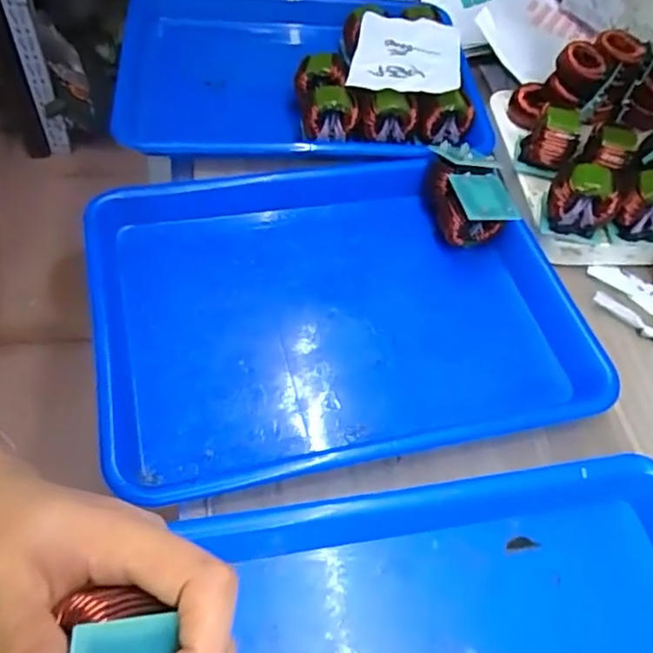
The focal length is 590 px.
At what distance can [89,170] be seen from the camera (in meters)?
1.618

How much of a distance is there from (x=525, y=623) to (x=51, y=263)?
1.693 metres

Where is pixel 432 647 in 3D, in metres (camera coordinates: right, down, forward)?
(0.057, 0.174, 0.320)

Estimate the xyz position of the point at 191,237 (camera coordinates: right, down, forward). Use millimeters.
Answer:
(-108, -71, 471)

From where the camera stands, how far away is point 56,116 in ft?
4.878

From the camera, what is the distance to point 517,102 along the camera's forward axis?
21.92 inches

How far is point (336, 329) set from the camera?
437mm

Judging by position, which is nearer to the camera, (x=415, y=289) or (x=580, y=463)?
(x=580, y=463)

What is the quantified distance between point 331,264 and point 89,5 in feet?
5.100

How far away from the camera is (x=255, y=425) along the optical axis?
14.94 inches

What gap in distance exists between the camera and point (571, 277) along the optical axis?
495 millimetres

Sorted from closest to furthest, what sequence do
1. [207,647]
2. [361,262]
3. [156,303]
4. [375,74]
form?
[207,647] < [156,303] < [361,262] < [375,74]

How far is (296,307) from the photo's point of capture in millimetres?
443

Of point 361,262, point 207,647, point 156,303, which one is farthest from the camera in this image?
point 361,262

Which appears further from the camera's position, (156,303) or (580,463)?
(156,303)

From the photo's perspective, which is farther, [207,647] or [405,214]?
[405,214]

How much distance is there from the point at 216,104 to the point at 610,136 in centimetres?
34.2

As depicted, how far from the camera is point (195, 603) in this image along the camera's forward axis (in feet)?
0.518

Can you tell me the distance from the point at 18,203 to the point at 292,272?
4.896 ft

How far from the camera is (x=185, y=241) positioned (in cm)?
46.9

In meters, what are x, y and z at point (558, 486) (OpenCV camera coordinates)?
(0.139, 0.096, 0.362)

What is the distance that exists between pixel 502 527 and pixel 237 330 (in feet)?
0.711

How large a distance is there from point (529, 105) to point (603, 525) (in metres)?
0.373
